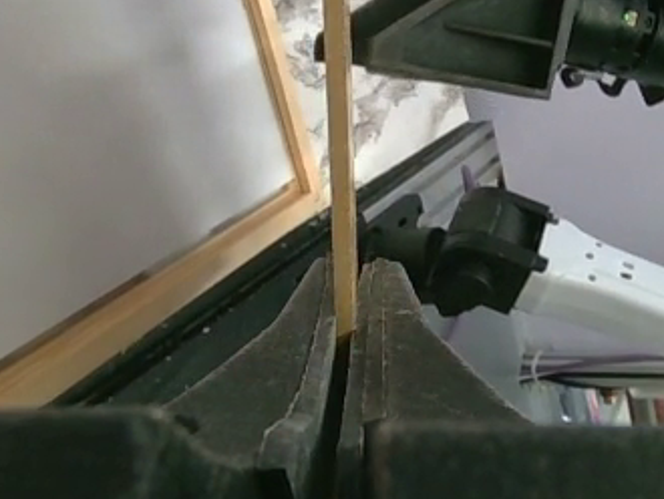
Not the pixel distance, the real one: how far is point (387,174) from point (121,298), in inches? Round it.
Roughly 12 in.
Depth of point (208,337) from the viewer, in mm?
The camera is 507 mm from point (208,337).
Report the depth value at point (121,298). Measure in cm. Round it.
Approximately 45 cm.
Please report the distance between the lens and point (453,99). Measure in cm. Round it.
83 cm.
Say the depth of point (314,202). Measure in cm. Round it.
It's 60 cm away.
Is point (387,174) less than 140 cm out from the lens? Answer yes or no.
yes
